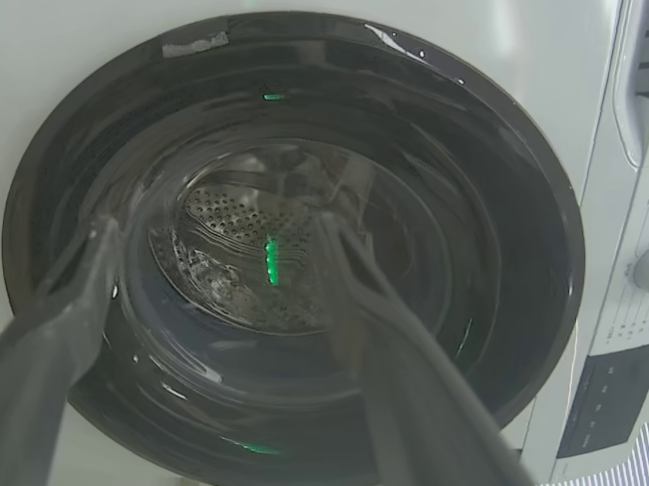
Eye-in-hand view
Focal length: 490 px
> Next: depth of the point at [321, 457] minus depth of the point at [444, 166].
Around 146 mm.
> What is the distance between the camera and the point at [57, 83]?
Around 359 mm.
> Which is at a greater distance from the camera, the point at [252, 132] or the point at [317, 394]?
The point at [317, 394].
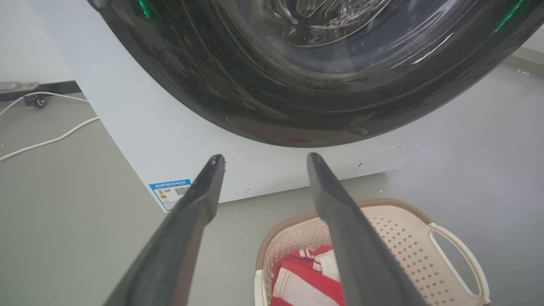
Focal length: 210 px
> Next: depth of the basket at [395, 230] minus depth of the point at [402, 91].
Around 81 mm.
> What is the distance between the camera and the point at [66, 23]?
Around 173 mm.
> Which is at a greater distance from the camera, the point at [182, 57] or the point at [339, 69]?
The point at [339, 69].
